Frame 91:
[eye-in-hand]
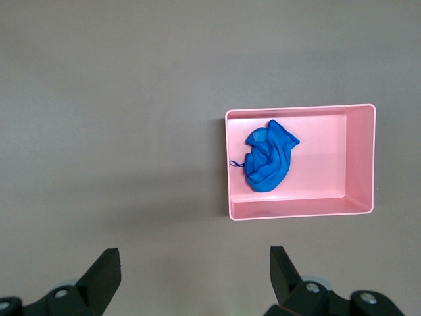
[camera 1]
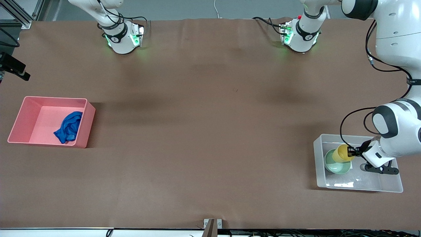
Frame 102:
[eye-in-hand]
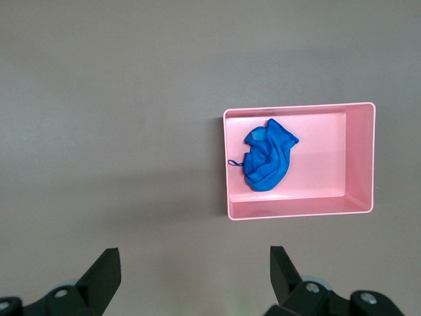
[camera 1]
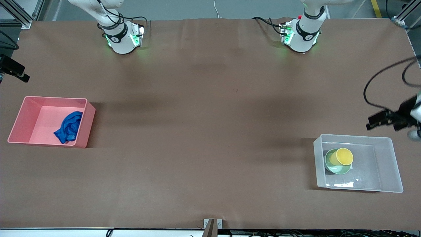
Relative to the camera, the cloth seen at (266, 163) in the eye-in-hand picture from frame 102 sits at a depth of 0.616m.
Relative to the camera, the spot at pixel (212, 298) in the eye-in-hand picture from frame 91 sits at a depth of 0.693m.
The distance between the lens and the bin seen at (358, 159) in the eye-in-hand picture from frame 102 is 0.591m.
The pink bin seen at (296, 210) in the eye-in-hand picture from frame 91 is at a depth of 0.596m.
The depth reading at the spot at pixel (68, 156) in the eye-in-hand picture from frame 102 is 0.644m.
